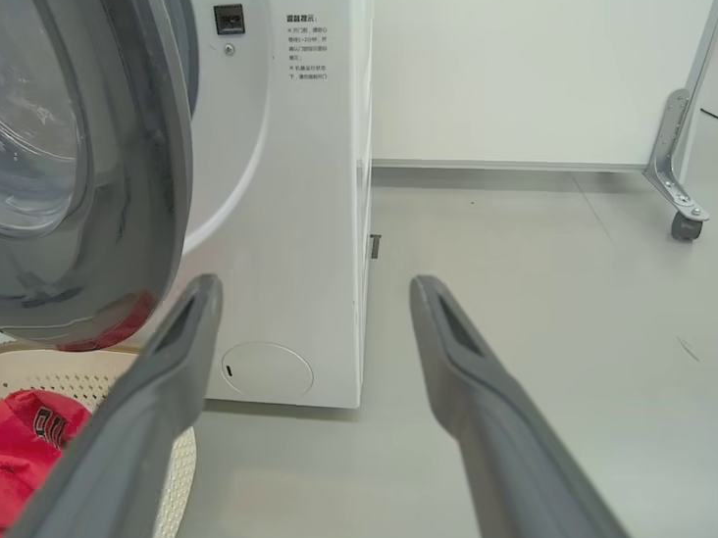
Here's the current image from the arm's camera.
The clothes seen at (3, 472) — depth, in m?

0.363 m

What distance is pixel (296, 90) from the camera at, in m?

0.340 m

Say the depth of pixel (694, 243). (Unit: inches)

36.1 in

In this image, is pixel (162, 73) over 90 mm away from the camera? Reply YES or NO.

YES

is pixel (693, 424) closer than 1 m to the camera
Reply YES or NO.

YES

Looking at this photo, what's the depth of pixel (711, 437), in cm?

59.5 cm

